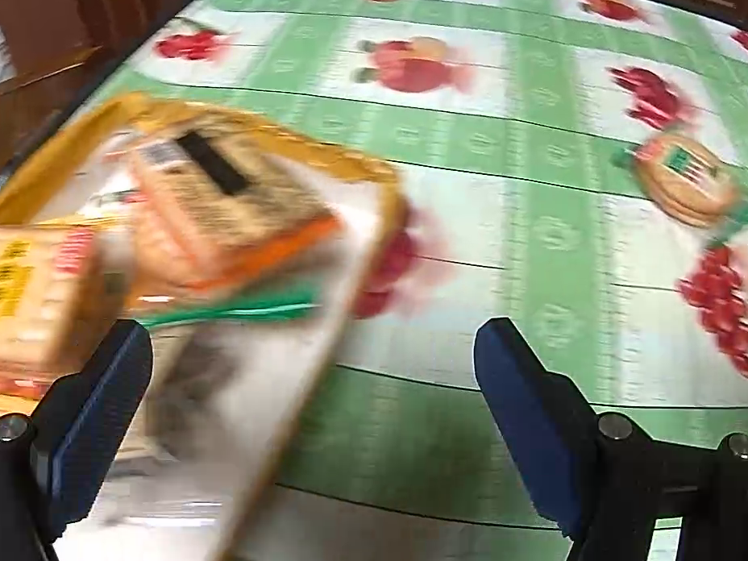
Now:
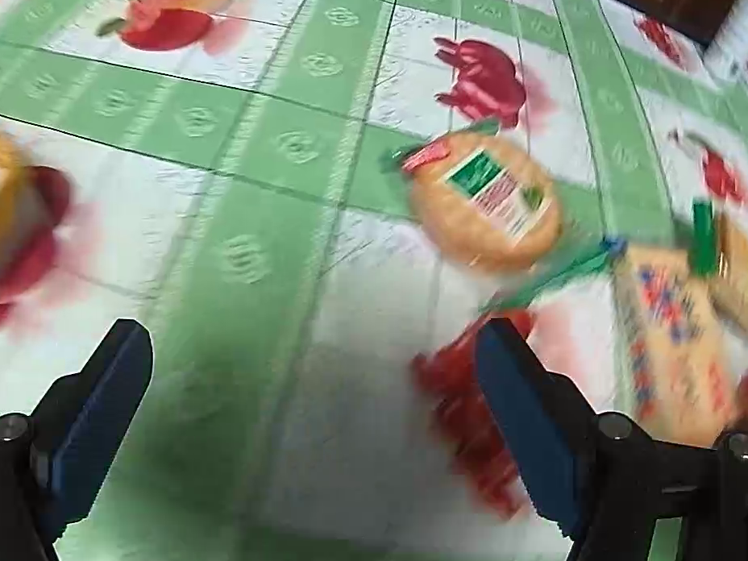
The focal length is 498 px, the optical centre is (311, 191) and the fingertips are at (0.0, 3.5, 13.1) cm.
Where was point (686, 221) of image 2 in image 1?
out of view
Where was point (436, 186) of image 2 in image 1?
[659, 171]
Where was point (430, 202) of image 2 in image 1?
[655, 183]
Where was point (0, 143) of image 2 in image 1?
[368, 160]
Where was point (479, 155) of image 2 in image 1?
[677, 148]
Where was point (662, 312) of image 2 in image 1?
out of view
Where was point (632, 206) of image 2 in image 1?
out of view
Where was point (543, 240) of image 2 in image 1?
[728, 200]
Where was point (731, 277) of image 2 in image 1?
out of view
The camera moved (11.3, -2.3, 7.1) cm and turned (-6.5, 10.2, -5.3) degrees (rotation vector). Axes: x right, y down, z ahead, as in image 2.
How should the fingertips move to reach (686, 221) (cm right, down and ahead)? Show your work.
Same point in image 1: out of view, so can't triangulate
Estimated depth ≈ 24.4 cm
Right of the camera ≈ 23.3 cm
Down from the camera ≈ 1.9 cm
Offset = (right, down, depth) − fingertips = (23.3, 1.9, 24.4) − (0.0, 3.5, 13.1) = (23.3, -1.6, 11.3) cm
Between the fingers? no
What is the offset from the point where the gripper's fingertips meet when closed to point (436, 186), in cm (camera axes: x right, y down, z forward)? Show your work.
Same point in image 1: (659, 171)
Lens distortion: too large to triangulate
Estimated depth ≈ 20.8 cm
Right of the camera = (x − centre x) × depth ÷ focal length = (436 − 311) × 20.8 ÷ 498 = 5.2 cm
Down from the camera = (y − centre y) × depth ÷ focal length = (186 − 191) × 20.8 ÷ 498 = -0.2 cm
Offset = (right, down, depth) − fingertips = (5.2, -0.2, 20.8) − (0.0, 3.5, 13.1) = (5.2, -3.7, 7.7) cm
Between the fingers? no
